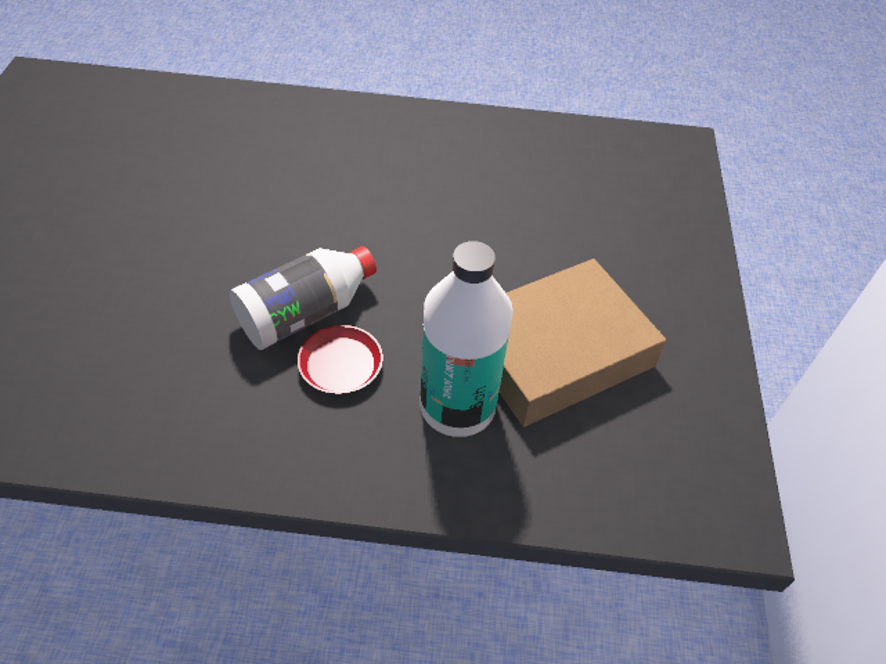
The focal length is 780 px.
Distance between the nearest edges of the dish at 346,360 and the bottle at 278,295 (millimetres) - 9 mm
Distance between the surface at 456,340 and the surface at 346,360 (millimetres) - 180 mm
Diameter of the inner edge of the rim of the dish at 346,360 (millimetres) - 75 mm
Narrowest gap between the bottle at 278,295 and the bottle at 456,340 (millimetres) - 108 mm
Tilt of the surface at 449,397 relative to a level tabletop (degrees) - 90°
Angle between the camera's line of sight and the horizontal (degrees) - 52°
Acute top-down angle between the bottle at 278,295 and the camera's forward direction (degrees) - 50°
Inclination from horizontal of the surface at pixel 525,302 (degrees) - 0°
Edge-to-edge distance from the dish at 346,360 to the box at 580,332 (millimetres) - 80 mm
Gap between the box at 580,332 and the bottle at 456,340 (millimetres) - 5 mm
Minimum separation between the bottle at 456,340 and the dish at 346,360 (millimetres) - 42 mm
